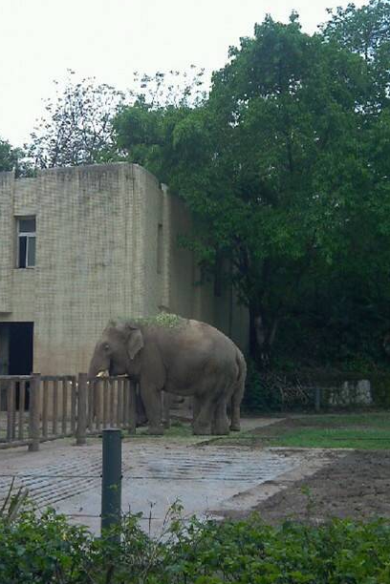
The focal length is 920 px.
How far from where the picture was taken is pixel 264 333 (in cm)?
3140

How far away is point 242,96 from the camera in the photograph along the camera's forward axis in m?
27.4

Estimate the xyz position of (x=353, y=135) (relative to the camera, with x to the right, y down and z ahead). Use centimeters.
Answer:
(453, -450, 2670)

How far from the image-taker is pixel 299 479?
10.2m

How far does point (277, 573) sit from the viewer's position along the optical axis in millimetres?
3417

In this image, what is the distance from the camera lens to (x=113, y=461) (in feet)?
16.5

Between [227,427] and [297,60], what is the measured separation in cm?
1268

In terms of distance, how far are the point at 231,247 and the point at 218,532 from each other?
25410mm

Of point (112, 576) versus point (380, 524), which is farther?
point (380, 524)

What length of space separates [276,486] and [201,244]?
1829cm

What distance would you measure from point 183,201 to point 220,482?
63.5 feet

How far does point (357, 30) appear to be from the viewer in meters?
31.6

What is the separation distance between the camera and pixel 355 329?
33889mm

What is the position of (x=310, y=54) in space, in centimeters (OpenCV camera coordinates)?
(329, -679, 2675)

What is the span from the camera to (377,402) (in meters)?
30.5

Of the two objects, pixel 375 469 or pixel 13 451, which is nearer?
pixel 375 469

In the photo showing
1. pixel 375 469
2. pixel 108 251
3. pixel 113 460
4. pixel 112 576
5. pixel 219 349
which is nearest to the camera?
pixel 112 576

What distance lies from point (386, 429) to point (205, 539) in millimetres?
16428

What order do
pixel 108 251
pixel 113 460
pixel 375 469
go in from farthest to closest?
pixel 108 251
pixel 375 469
pixel 113 460

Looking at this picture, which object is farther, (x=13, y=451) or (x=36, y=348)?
(x=36, y=348)

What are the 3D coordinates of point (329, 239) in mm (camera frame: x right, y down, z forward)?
(3718, -1464, 25683)

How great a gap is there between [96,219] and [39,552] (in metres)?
21.6

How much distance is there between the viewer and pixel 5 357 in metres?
26.8
